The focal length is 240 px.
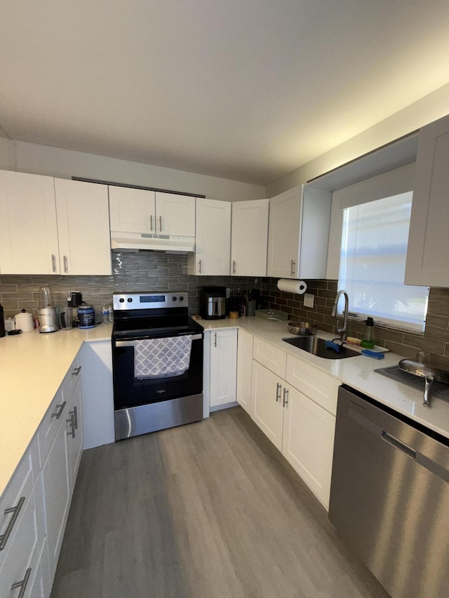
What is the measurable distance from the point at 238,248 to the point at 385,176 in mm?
1373

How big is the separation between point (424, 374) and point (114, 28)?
7.01 ft

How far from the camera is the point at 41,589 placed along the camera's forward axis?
894 mm

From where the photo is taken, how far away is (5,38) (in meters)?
1.08

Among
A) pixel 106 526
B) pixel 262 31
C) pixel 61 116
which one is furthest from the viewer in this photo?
pixel 61 116

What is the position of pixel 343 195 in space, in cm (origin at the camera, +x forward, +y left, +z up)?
(196, -96, 84)

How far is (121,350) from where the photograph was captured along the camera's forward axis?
6.16ft

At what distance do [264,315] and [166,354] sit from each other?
1197 millimetres

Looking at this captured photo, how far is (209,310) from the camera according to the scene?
8.41 ft

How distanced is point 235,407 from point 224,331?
2.91ft

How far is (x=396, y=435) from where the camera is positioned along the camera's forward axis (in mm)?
1002

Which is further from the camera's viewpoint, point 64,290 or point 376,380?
point 64,290

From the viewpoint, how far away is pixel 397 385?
118 centimetres

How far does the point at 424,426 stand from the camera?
3.09 ft

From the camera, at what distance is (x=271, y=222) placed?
7.89 ft

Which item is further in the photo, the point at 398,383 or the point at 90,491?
the point at 90,491

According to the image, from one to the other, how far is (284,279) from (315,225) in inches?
22.1

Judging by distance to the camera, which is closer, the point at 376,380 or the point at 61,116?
the point at 376,380

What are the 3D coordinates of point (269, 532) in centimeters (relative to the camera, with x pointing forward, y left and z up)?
(134, -25, -130)

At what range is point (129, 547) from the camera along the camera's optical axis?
126cm

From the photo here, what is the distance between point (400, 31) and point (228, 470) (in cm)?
258

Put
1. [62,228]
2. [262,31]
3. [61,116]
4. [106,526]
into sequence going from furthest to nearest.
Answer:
[62,228] > [61,116] > [106,526] > [262,31]

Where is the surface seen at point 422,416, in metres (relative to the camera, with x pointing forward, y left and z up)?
(0.94, -0.77, -0.46)
